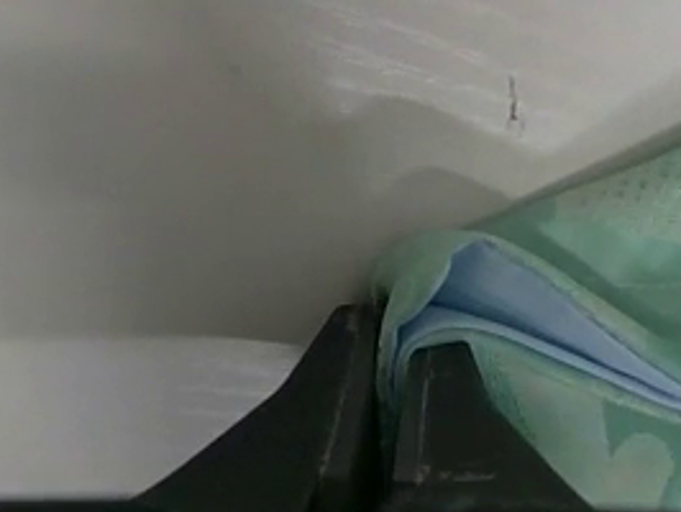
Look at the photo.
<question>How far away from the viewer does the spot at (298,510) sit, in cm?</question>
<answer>About 7.9 cm from the camera.</answer>
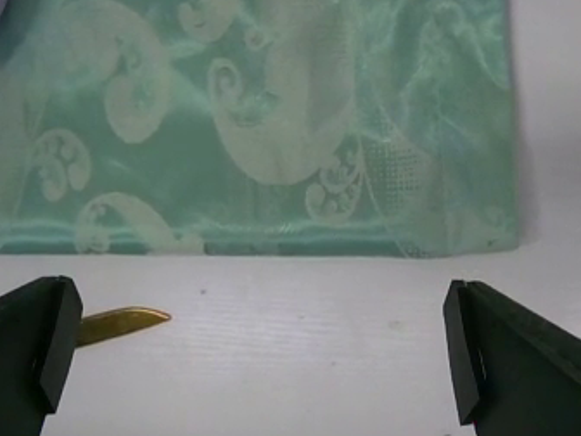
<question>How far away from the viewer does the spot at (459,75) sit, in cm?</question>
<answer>About 28.6 cm from the camera.</answer>
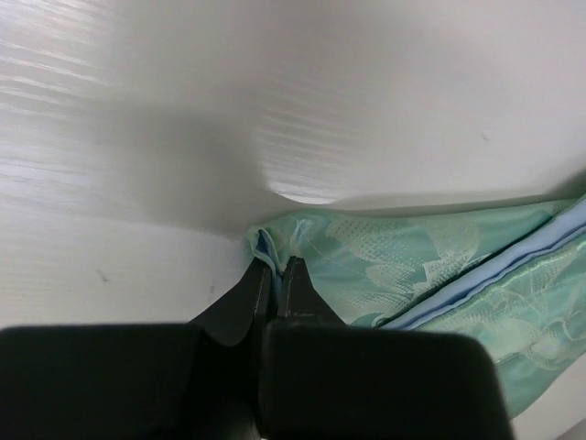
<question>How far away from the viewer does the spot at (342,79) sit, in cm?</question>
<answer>About 11.9 cm from the camera.</answer>
